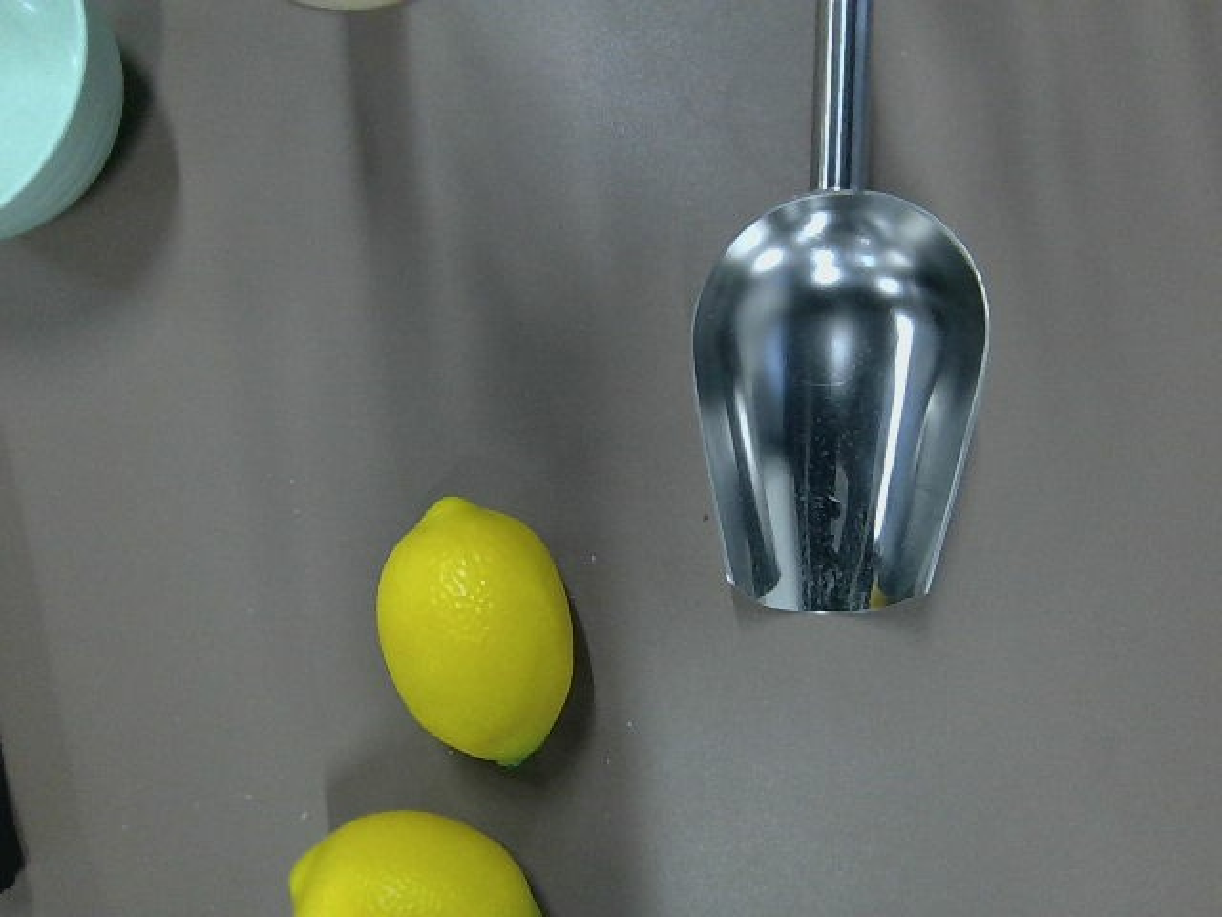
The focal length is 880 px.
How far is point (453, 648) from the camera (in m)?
0.281
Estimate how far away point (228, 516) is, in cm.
35.8
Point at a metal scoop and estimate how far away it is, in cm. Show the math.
Position in the image: (841, 423)
Endpoints: (697, 306), (988, 306)
Size in the image = 988 - 697 = 291 px
True size: about 9.5 cm
Depth = focal length * true size / size in the image = 880 * 9.5 / 291 = 28.7 cm
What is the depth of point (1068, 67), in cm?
32.7
